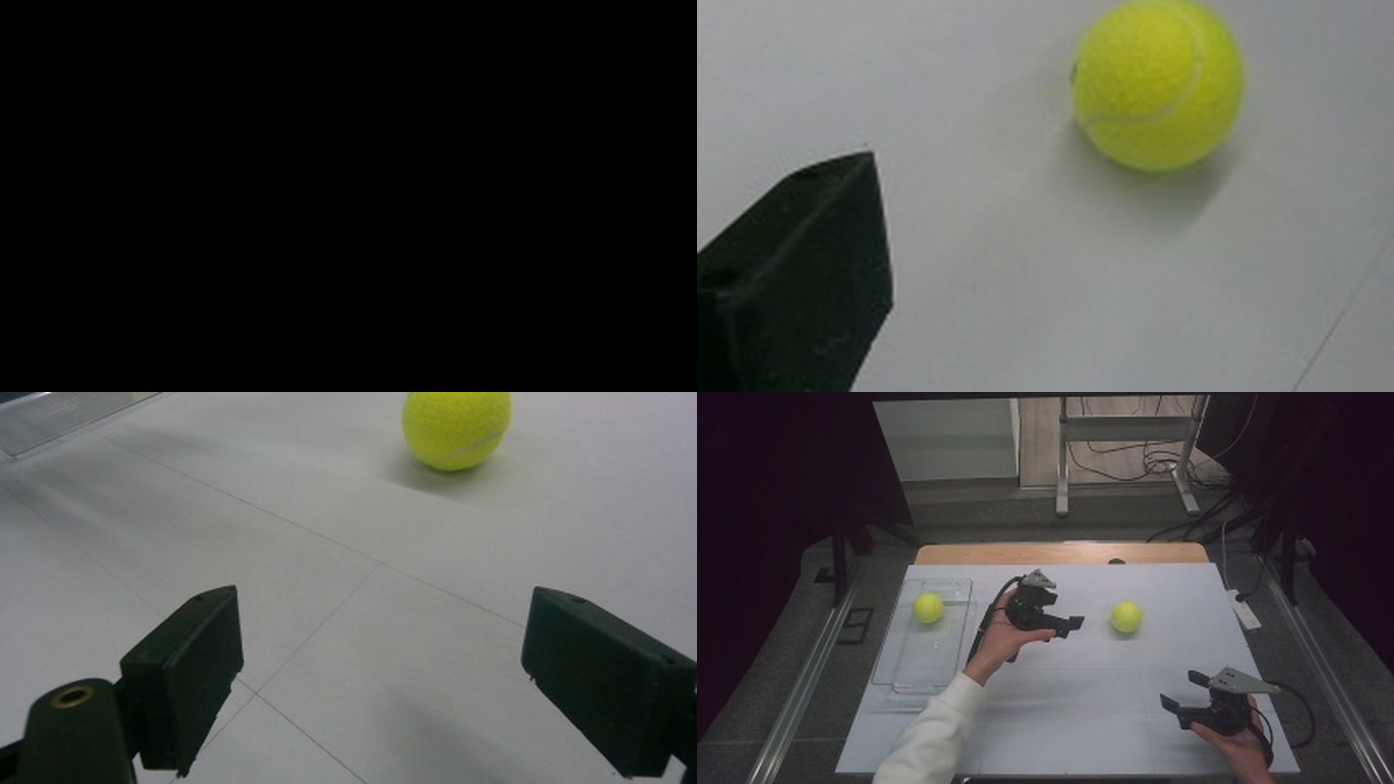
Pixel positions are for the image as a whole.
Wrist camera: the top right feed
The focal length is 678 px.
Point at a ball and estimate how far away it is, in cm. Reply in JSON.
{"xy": [1158, 85], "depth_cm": 23.4}
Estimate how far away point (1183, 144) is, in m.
0.247
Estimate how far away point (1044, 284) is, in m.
0.246
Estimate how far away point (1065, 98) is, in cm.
29.7
